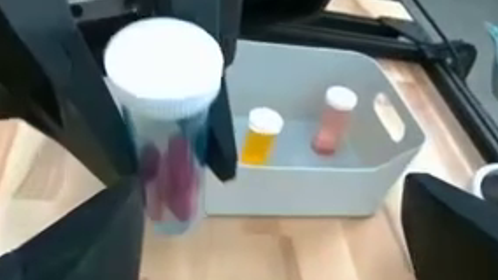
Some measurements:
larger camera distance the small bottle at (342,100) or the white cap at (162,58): small bottle
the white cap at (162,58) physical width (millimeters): 25
